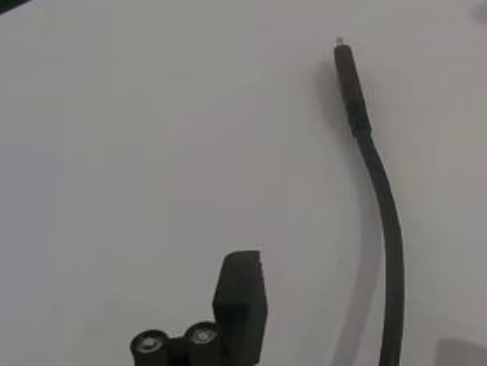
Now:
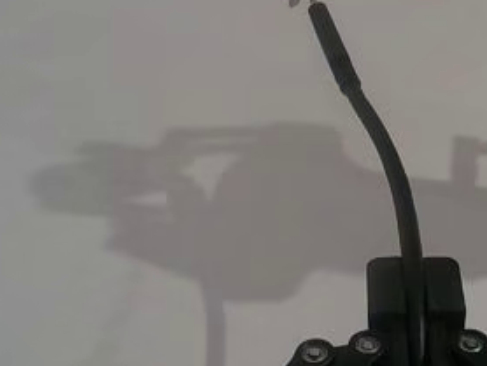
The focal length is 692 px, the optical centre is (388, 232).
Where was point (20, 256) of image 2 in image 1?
[237, 220]
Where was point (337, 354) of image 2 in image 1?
on the gripper
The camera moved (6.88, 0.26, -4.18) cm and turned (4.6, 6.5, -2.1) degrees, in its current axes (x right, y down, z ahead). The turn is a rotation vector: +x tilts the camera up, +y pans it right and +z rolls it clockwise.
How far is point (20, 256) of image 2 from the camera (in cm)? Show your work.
Match in image 1: (237, 220)
Lens distortion: small
Corrected for the turn = (237, 220) rotated by (-4.6, -6.5, 2.1) degrees = (152, 269)
Disparity in x = 152 - 20 = 132 px
Pixels from centre = 152 - 388 = -236 px
Depth = (focal length * move right - pixels from centre * move ahead) / disparity = (692 * 6.88 - (-236) * (-4.18)) / 132 = (4760.96 - 986.48) / 132 = 3774.48 / 132 = 28.6 cm
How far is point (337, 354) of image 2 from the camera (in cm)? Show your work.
Match in image 1: it moves with the camera, so can't triangulate
Depth: about 14.0 cm
